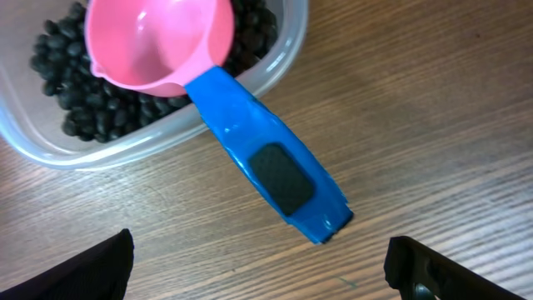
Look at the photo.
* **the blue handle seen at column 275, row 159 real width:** 0.9 inches.
